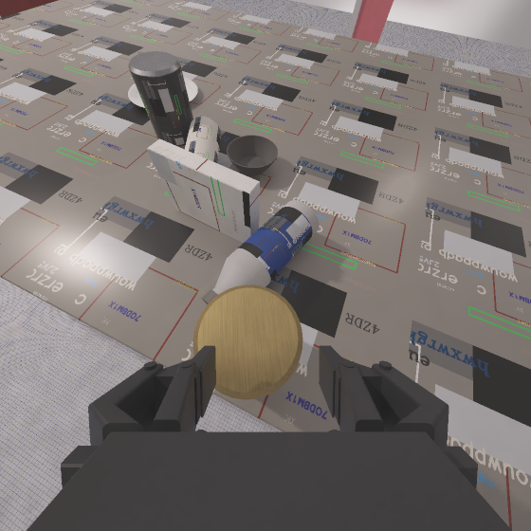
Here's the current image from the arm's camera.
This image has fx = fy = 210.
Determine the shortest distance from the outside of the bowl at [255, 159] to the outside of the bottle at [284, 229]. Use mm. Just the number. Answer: 87
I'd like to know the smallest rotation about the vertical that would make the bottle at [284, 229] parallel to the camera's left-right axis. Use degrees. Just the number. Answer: 50
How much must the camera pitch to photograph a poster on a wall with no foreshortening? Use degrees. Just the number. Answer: 63
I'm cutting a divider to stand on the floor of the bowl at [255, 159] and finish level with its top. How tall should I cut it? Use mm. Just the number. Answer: 27
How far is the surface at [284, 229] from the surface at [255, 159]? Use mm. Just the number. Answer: 204
